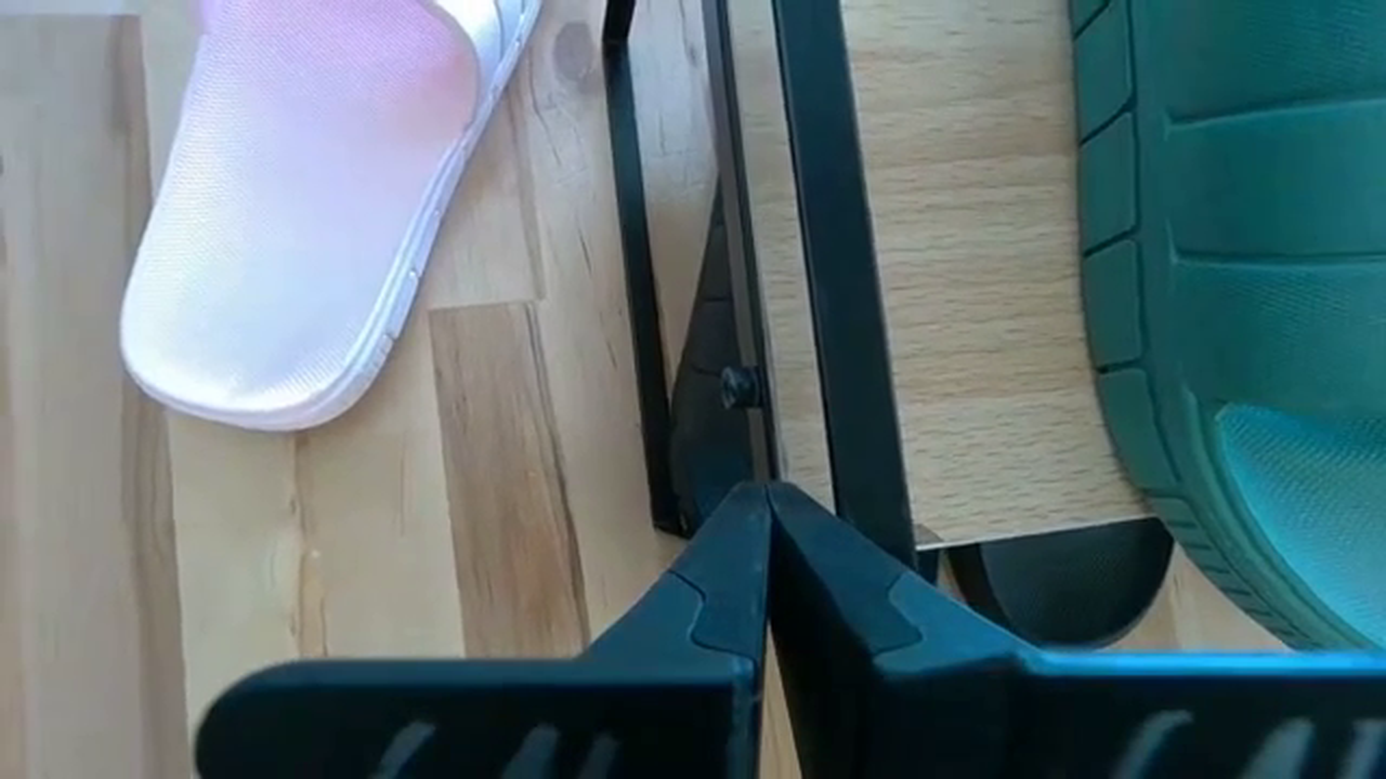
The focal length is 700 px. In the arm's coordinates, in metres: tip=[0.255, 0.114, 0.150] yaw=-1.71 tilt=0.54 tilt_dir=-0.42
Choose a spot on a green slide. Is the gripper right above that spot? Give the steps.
Green slide: pixel (1228, 85)
Spot straight below the gripper: (664, 507)
Error right in the image ≈ 0.084 m
Error up in the image ≈ 0.077 m
Image right, in the arm's axes = (cos(yaw), sin(yaw)) = (cos(-1.71), sin(-1.71)) = (-0.139, -0.990)
Image up, in the arm's axes = (-sin(yaw), cos(yaw)) = (0.990, -0.139)
Move = error right × image right + error up × image up = 0.084 × (-0.139, -0.990) + 0.077 × (0.990, -0.139) = (0.065, -0.094) m
Goal = tip + move = (0.255, 0.114) + (0.065, -0.094) = (0.320, 0.020) m
Distance to move = √(0.065² + (-0.094)²) = 0.114 m
Lined up (within 0.02 m)? 0.114 ≥ 0.02, so no
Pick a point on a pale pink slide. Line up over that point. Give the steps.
Pale pink slide: pixel (343, 87)
Spot straight below the gripper: (664, 507)
Error right in the image ≈ -0.119 m
Error up in the image ≈ 0.145 m
Image right, in the arm's axes = (cos(yaw), sin(yaw)) = (cos(-1.71), sin(-1.71)) = (-0.139, -0.990)
Image up, in the arm's axes = (-sin(yaw), cos(yaw)) = (0.990, -0.139)
Move = error right × image right + error up × image up = -0.119 × (-0.139, -0.990) + 0.145 × (0.990, -0.139) = (0.160, 0.098) m
Goal = tip + move = (0.255, 0.114) + (0.160, 0.098) = (0.415, 0.212) m
Distance to move = √(0.160² + 0.098²) = 0.188 m
Lined up before moving (within 0.02 m)? 0.188 ≥ 0.02, so no
